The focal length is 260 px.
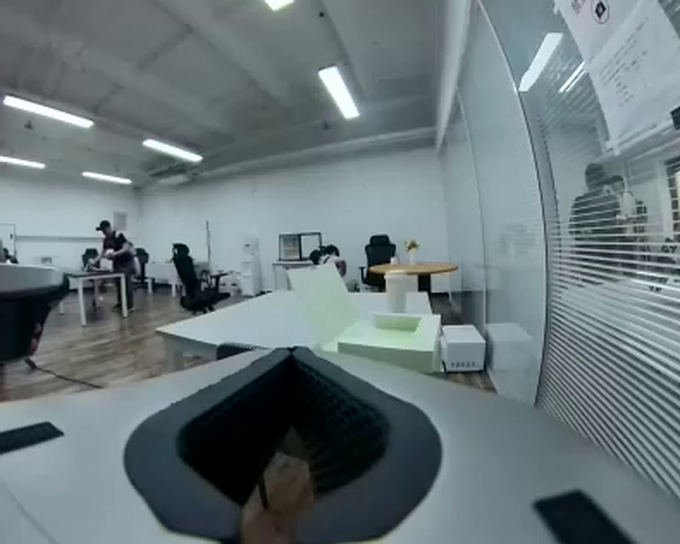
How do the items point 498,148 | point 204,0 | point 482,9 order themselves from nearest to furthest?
1. point 482,9
2. point 498,148
3. point 204,0

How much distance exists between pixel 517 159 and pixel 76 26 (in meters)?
4.398

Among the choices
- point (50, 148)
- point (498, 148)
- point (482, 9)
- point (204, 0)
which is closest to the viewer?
point (482, 9)

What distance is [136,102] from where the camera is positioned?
113.45 inches

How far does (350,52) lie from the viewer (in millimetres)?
2748

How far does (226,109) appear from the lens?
3.771 m

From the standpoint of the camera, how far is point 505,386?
156.2 cm

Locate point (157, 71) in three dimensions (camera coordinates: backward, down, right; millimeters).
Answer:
(-2409, -2782, -2519)

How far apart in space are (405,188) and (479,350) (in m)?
3.107

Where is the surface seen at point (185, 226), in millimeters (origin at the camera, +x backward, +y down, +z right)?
(-5718, -1042, -3854)

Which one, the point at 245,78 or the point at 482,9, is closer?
the point at 482,9

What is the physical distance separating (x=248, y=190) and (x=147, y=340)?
3.677 metres

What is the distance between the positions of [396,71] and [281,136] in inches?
98.01

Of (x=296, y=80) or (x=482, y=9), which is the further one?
(x=296, y=80)

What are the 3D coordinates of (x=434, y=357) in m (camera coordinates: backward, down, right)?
(-0.633, 0.207, 0.229)

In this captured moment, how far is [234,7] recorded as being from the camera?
1796 mm

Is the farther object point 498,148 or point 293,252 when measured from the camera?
point 293,252

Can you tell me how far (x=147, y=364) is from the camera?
2.066m

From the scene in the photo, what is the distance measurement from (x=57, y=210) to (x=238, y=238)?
457.4cm

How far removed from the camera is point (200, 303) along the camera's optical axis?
2925mm

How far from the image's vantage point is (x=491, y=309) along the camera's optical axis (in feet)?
6.310

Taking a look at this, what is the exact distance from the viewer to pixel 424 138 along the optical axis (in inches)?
163.69

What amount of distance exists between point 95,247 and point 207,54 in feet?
17.991
